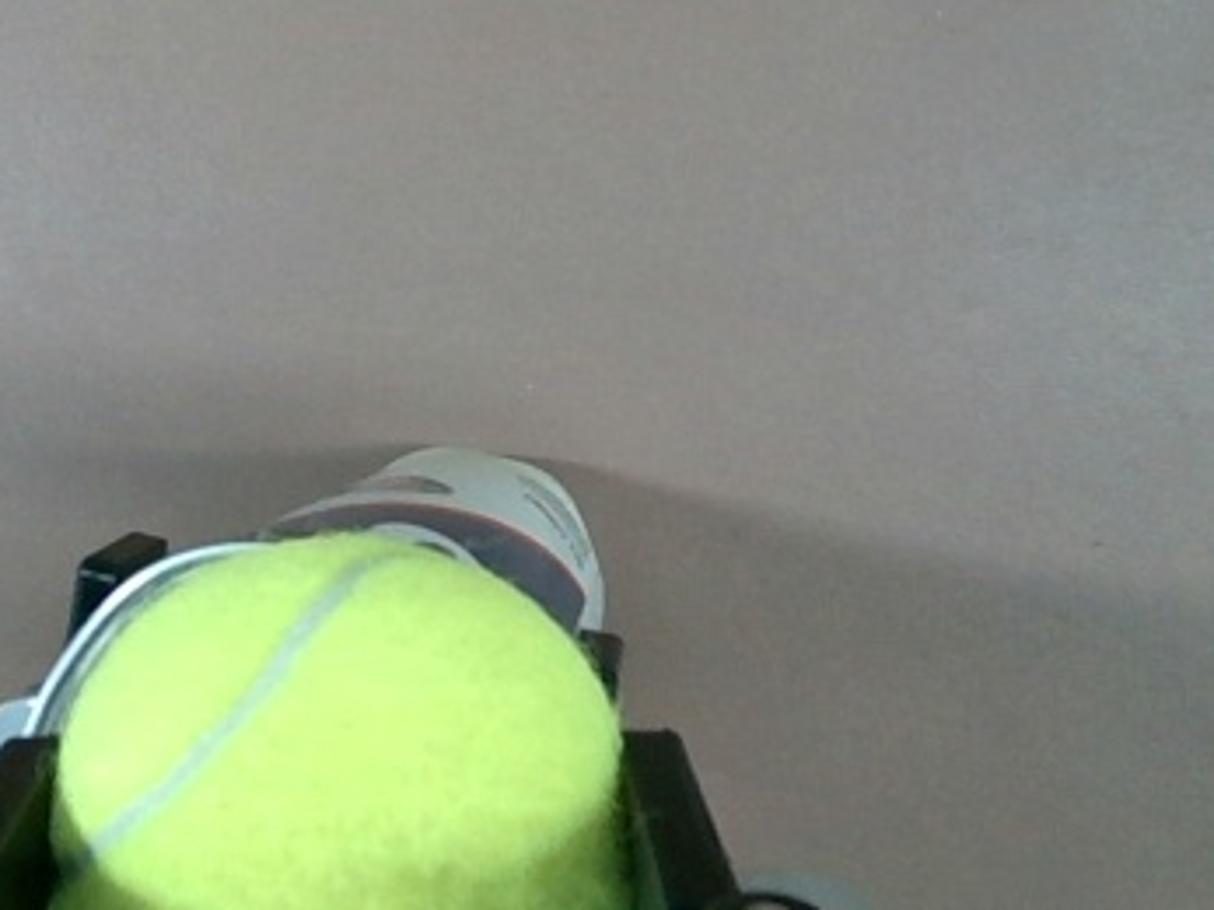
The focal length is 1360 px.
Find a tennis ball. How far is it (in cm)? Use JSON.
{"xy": [341, 841], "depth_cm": 12.1}
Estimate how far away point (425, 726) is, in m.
0.127
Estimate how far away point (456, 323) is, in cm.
39.5
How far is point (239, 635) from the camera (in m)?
0.136
